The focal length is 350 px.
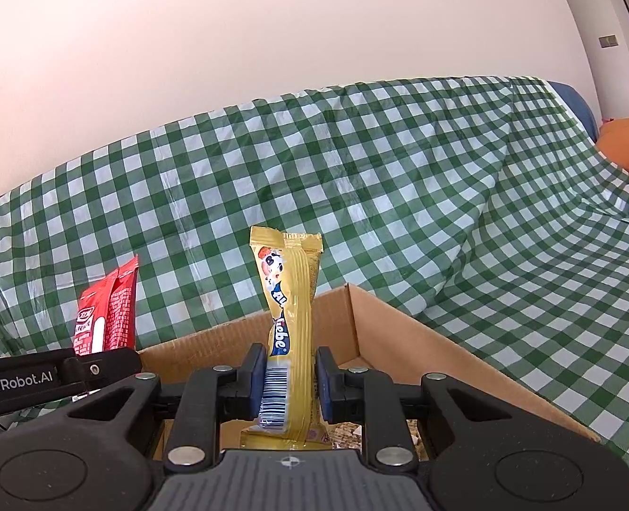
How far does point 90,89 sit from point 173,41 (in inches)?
8.15

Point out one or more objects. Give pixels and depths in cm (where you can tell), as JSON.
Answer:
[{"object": "red snack packet", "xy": [110, 313]}, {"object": "yellow Alpenliebe candy packet", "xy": [292, 327], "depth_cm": 12.4}]

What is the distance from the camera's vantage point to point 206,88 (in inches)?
26.13

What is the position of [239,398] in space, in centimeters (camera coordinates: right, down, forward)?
(-2.0, 3.9, 8.8)

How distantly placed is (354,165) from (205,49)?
1.359ft

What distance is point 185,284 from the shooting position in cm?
57.6

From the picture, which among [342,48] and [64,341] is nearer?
[64,341]

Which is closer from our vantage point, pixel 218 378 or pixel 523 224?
pixel 218 378

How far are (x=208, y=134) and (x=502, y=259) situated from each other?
2.104 feet

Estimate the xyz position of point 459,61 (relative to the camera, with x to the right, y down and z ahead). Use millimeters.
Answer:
(409, -545, 821)

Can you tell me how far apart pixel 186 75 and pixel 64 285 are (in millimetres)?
492

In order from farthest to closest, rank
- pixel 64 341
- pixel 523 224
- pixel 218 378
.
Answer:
pixel 523 224, pixel 64 341, pixel 218 378

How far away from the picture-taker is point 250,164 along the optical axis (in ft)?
2.020

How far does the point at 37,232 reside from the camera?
0.507 metres

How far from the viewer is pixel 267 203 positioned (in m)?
0.620

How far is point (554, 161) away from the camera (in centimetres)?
82.8

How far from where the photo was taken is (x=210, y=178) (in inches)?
23.41

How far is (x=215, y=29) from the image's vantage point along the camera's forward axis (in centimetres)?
64.5
